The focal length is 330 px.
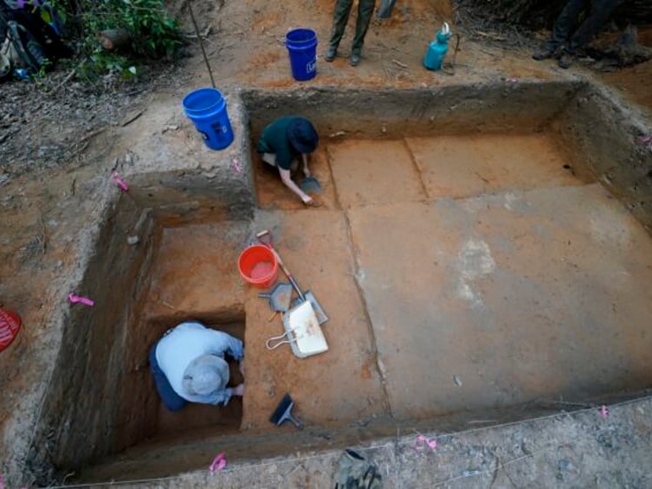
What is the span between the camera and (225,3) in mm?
4156

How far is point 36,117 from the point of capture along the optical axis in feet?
9.10

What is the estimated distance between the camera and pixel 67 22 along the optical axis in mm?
3105

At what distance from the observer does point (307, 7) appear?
4133 millimetres

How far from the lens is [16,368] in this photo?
5.37 feet

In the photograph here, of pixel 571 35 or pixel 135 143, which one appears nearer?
pixel 135 143

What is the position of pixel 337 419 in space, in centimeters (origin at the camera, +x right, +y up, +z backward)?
(7, -111, -213)

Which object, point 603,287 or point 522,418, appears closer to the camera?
point 522,418

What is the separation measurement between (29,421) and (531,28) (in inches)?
230

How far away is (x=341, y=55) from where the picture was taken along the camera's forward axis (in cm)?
364

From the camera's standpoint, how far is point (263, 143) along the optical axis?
3.01 metres

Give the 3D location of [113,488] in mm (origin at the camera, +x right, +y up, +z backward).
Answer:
(-955, -1098, -1485)

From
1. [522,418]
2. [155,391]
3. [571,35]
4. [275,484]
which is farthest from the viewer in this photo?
[571,35]

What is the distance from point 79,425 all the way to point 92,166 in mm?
1761

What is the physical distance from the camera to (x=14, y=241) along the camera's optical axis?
6.78ft

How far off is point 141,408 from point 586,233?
12.9 ft

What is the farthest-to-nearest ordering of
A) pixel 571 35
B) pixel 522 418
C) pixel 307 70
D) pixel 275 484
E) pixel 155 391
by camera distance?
pixel 571 35, pixel 307 70, pixel 155 391, pixel 522 418, pixel 275 484

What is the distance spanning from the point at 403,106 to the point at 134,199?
2.72 meters

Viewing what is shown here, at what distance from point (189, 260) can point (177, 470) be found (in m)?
1.56

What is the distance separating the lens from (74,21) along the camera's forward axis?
3.12 meters

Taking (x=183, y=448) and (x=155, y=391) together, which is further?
(x=155, y=391)

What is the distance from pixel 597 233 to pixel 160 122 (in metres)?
3.93

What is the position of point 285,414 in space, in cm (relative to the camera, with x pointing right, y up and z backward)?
(-25, -104, -205)
